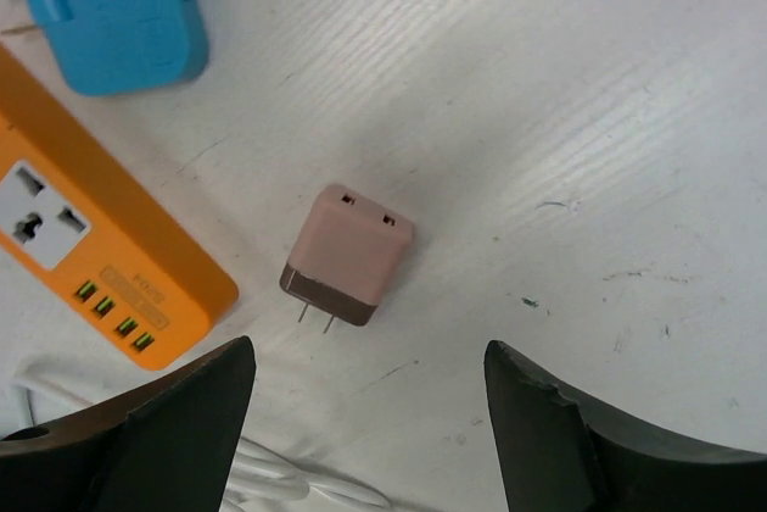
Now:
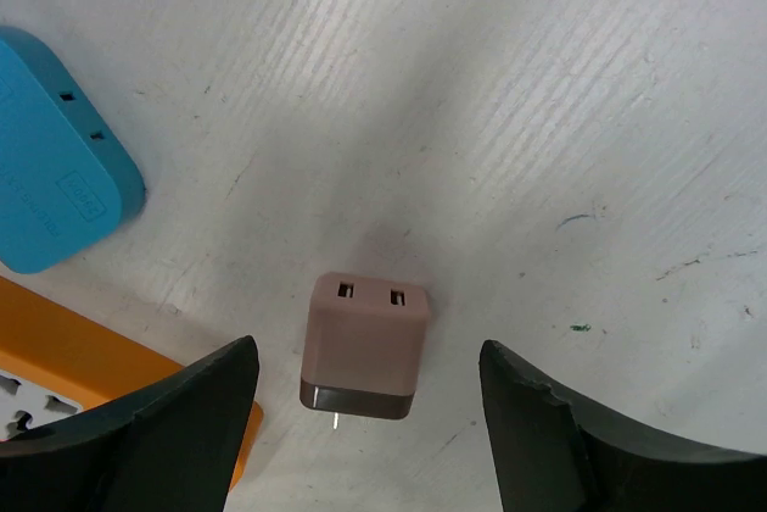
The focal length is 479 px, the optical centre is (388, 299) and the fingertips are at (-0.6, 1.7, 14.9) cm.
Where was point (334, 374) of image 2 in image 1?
[316, 266]
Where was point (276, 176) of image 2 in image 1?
[322, 85]
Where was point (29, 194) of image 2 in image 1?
[111, 24]
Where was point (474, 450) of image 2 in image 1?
[409, 388]
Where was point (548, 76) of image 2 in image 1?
[566, 75]
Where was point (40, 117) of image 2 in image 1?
out of view
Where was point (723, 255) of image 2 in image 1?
[661, 275]
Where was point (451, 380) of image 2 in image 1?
[408, 316]
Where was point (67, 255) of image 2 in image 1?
[121, 90]
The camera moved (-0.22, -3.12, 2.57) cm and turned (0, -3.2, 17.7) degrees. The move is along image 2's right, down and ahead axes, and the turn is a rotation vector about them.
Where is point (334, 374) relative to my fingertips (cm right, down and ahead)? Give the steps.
Same point in image 1: (316, 266)
Lens distortion: small
Without the rotation = (316, 266) rotated by (0, 3.2, -17.7) degrees = (336, 285)
Parallax in y = 285 − 374 = -89 px
Pixels from centre = 285 − 299 = -14 px
Depth = (focal length × move down − pixels from centre × move ahead) ÷ parallax = (479 × (-3.12) − (-14) × 2.57) ÷ (-89) = (-1494.48 − (-35.98)) ÷ (-89) = -1458.5 ÷ (-89) = 16.4 cm
Right of the camera = (x − centre x) × depth ÷ focal length = (334 − 388) × 16.4 ÷ 479 = -1.8 cm
Down from the camera = (y − centre y) × depth ÷ focal length = (374 − 299) × 16.4 ÷ 479 = 2.6 cm
From the fingertips = (right, down, depth) − fingertips = (-1.8, 2.6, 16.4) − (-0.6, 1.7, 14.9) = (-1.2, 0.9, 1.5) cm
Would the fingertips close on that exact spot? maybe
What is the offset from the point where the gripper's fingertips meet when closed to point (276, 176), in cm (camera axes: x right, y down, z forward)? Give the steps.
Same point in image 1: (322, 85)
Lens distortion: small
Without the rotation = (322, 85) rotated by (0, 3.2, -17.7) degrees = (288, 113)
Parallax in y = 113 − 176 = -63 px
Pixels from centre = 113 − 299 = -186 px
Depth = (focal length × move down − pixels from centre × move ahead) ÷ parallax = (479 × (-3.12) − (-186) × 2.57) ÷ (-63) = (-1494.48 − (-478.02)) ÷ (-63) = -1016.46 ÷ (-63) = 16.1 cm
Right of the camera = (x − centre x) × depth ÷ focal length = (276 − 388) × 16.1 ÷ 479 = -3.8 cm
Down from the camera = (y − centre y) × depth ÷ focal length = (176 − 299) × 16.1 ÷ 479 = -4.1 cm
From the fingertips = (right, down, depth) − fingertips = (-3.8, -4.1, 16.1) − (-0.6, 1.7, 14.9) = (-3.2, -5.8, 1.2) cm
Would the fingertips close on that exact spot? no
